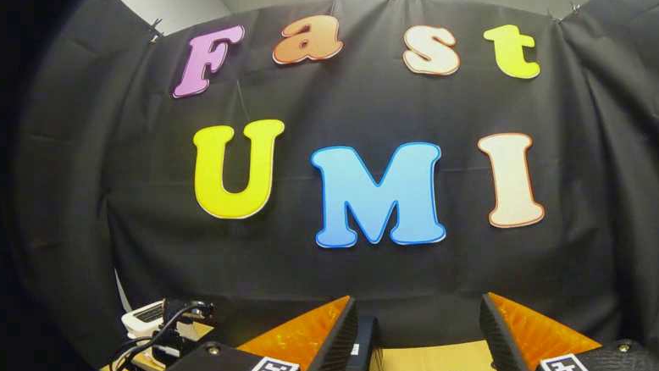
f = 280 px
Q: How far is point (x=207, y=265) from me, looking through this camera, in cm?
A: 76.1 cm or so.
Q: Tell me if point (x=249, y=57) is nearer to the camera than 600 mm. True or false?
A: false
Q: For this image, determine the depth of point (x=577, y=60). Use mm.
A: 522 mm from the camera.
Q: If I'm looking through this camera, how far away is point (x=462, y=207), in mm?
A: Roughly 630 mm from the viewpoint.
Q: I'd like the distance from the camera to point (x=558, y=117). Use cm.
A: 57.1 cm.
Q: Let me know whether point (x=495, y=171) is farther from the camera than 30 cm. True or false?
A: true
